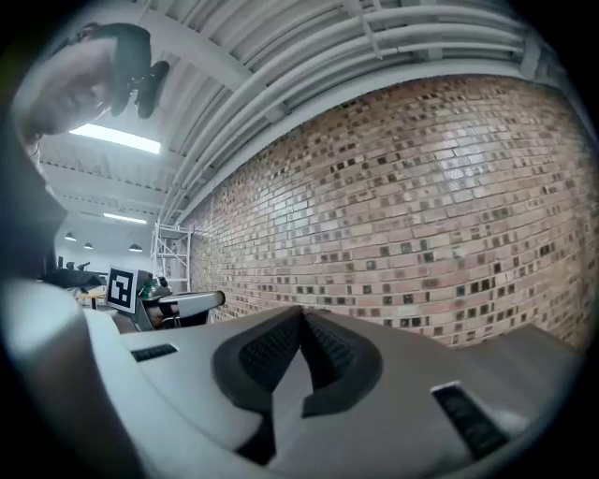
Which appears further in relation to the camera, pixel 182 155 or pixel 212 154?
pixel 182 155

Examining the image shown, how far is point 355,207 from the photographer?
74.0 cm

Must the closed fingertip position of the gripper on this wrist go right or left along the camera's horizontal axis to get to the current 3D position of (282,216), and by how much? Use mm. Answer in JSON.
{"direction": "left", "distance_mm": 123}

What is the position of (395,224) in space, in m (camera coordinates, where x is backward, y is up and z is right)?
(-0.615, 0.056, 0.472)

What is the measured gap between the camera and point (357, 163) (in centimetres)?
75.5

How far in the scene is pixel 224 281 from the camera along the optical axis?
1.399 m

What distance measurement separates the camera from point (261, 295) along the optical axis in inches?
41.44

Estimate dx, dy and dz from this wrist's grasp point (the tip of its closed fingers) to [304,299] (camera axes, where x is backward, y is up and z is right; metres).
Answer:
(-0.736, -0.349, 0.038)

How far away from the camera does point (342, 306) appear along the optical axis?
0.709 m

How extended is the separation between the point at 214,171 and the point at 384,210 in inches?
106.60

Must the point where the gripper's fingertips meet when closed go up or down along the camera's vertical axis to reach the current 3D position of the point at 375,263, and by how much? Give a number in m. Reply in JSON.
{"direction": "down", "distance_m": 0.083}

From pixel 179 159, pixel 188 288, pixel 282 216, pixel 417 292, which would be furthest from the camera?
pixel 188 288

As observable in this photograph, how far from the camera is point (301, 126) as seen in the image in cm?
104.9

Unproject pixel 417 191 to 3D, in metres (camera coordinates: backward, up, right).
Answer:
(-0.562, 0.225, 0.589)

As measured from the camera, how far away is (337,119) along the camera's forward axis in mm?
862

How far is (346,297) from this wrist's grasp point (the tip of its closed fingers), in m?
0.709

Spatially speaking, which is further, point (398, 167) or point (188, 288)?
point (188, 288)

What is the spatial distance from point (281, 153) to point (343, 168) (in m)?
0.628

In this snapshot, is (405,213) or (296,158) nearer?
(405,213)

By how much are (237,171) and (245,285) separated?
131.2 centimetres

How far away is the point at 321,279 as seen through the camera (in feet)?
2.625

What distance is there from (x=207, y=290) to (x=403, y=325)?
6.902 feet

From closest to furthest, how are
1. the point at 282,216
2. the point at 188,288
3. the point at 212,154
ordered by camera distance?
the point at 282,216 → the point at 212,154 → the point at 188,288

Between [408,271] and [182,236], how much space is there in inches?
133.35

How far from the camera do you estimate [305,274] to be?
86.4 cm

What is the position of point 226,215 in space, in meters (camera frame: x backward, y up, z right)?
(-1.515, 0.240, -0.844)

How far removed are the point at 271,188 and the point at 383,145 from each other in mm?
872
